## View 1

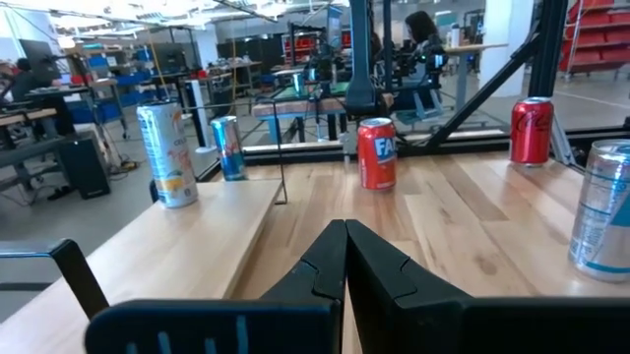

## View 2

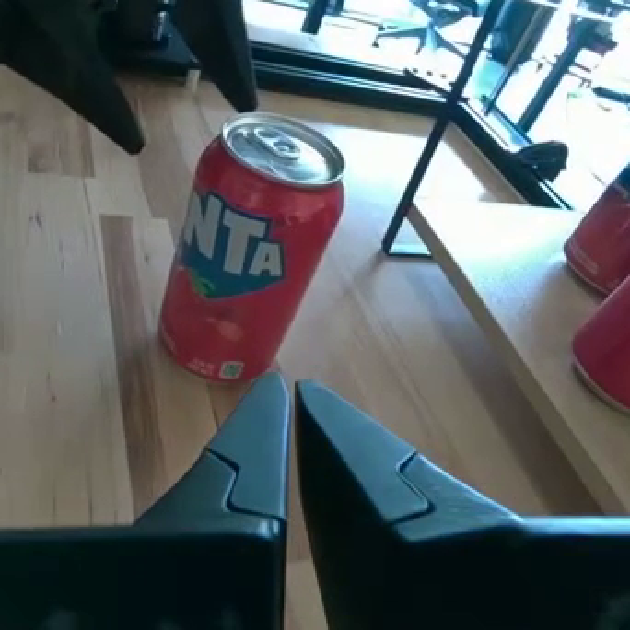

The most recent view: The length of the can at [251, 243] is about 13.2 cm.
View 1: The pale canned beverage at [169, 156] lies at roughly 45.4 cm from the camera.
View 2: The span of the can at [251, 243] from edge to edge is 6.2 cm.
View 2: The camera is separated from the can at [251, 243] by 24.9 cm.
